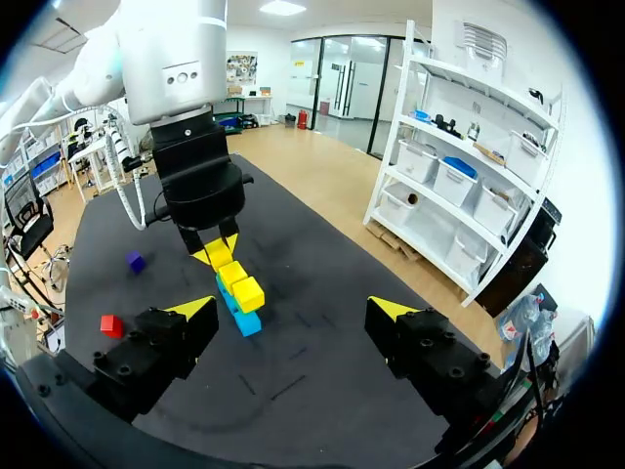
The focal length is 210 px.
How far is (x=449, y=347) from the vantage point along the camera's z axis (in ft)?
0.159

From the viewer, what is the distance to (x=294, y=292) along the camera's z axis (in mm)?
346

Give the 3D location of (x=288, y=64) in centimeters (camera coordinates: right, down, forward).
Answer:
(-22.8, -349.3, 342.1)

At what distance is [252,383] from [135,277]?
0.303 m

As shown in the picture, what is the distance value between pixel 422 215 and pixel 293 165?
161.1 cm

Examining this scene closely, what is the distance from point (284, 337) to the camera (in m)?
0.280

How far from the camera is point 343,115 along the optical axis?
3353 millimetres

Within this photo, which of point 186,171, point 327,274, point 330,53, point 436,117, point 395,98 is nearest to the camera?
point 186,171

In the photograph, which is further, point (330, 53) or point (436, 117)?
point (330, 53)

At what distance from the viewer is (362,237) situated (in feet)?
5.160

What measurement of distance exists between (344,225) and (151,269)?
150.4 cm

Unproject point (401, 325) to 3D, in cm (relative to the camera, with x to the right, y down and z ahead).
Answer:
(4.1, 4.0, 6.9)

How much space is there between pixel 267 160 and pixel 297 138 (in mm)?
1206

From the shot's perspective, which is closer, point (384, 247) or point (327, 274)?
point (327, 274)

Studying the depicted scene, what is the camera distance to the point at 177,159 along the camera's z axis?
0.143m

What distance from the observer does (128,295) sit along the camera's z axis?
10.82 inches

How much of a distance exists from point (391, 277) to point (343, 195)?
1.724m

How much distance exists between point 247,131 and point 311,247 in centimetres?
393.4

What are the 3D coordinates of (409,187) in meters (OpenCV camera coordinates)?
(0.866, -0.317, 1.436)

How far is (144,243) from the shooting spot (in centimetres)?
37.9

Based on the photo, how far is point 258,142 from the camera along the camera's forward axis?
10.307 ft

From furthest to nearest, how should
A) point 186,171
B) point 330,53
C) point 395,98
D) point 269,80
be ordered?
point 269,80 → point 330,53 → point 395,98 → point 186,171

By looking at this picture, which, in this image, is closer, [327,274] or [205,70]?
[205,70]
